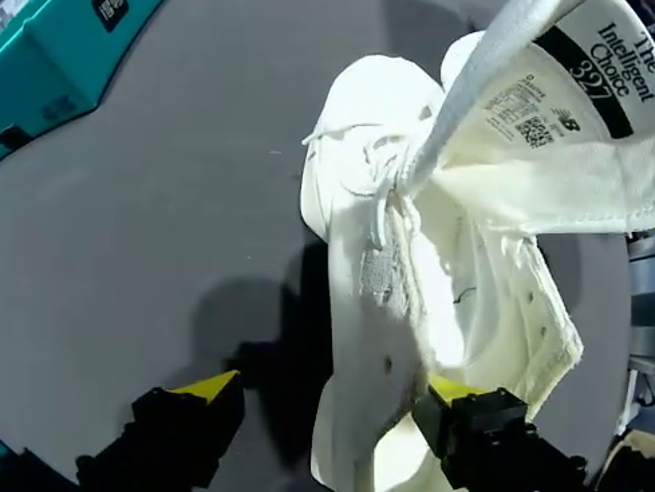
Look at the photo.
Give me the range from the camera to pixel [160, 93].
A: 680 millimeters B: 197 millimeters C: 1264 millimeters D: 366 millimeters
B: 197 millimeters

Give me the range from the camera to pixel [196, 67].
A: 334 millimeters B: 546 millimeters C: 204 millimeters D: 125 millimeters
C: 204 millimeters

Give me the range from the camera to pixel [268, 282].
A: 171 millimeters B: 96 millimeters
A: 171 millimeters

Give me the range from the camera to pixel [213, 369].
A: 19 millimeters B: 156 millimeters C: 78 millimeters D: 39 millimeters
B: 156 millimeters

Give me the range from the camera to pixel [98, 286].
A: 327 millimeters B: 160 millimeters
B: 160 millimeters

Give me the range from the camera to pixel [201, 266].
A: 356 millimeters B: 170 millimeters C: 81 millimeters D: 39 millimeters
B: 170 millimeters

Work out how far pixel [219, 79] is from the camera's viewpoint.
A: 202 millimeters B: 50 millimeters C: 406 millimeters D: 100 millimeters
A: 202 millimeters

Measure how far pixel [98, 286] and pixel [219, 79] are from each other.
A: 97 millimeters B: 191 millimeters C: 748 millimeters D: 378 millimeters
B: 191 millimeters

